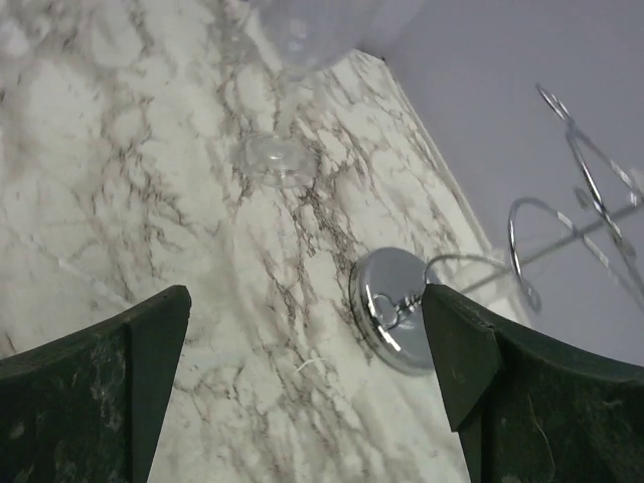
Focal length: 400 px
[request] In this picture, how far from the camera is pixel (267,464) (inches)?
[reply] 11.2 in
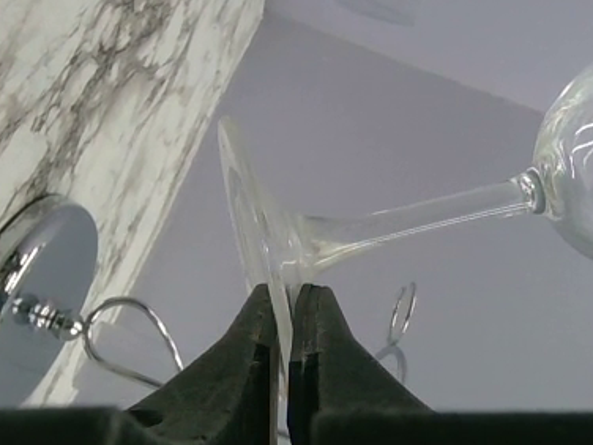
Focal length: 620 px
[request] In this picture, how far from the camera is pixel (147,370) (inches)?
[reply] 26.5 in
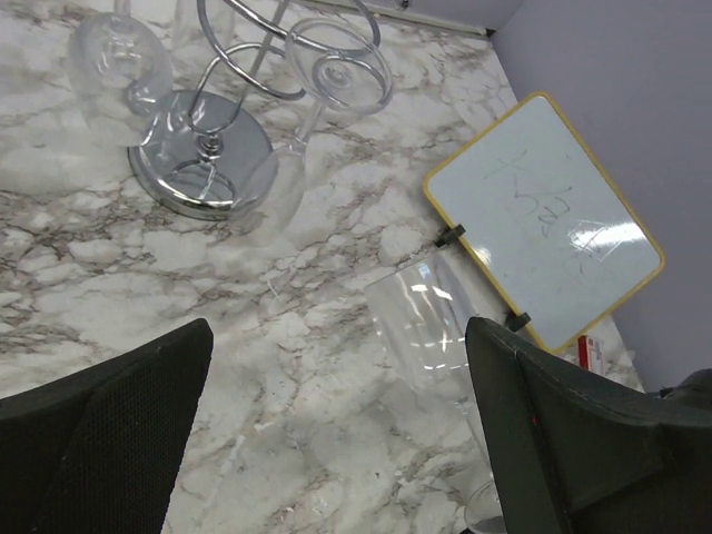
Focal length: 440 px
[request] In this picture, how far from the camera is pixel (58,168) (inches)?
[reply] 15.2 in
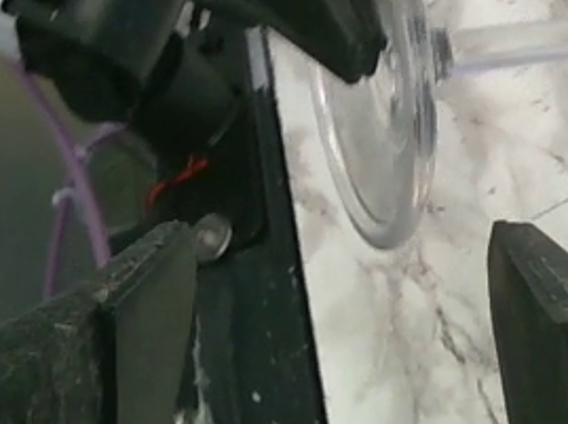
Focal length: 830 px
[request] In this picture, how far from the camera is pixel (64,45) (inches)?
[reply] 16.2 in
